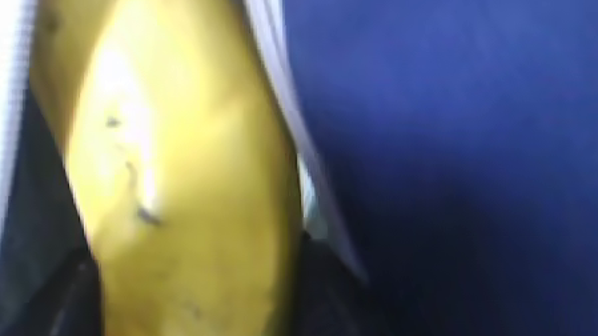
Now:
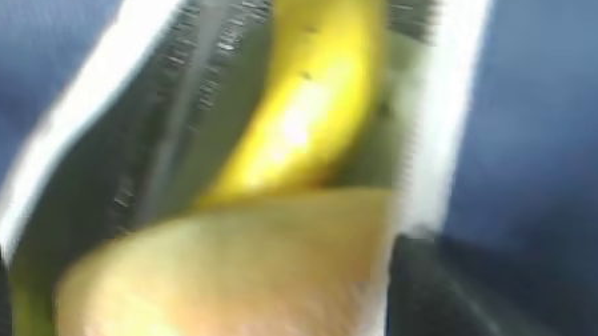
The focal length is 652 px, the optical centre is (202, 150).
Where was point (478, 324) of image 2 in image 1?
on the gripper
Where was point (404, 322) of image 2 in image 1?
on the gripper
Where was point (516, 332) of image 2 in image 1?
on the gripper
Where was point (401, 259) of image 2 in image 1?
on the gripper
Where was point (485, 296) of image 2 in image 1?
on the gripper
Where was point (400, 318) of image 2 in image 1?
on the gripper
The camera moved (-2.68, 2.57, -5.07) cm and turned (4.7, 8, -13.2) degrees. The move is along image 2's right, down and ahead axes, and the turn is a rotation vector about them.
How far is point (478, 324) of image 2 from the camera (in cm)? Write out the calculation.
Match in image 1: it moves with the camera, so can't triangulate
Depth ≈ 8.8 cm
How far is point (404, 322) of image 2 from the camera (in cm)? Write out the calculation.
Match in image 1: it moves with the camera, so can't triangulate
Depth ≈ 10.9 cm
